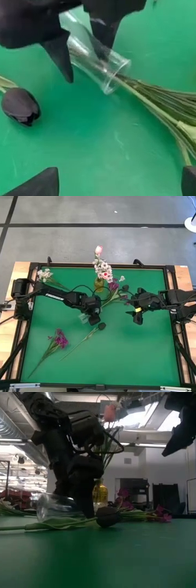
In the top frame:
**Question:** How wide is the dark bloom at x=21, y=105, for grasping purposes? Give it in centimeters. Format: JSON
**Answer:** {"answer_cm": 4}

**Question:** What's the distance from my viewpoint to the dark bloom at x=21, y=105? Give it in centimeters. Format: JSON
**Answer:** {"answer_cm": 27}

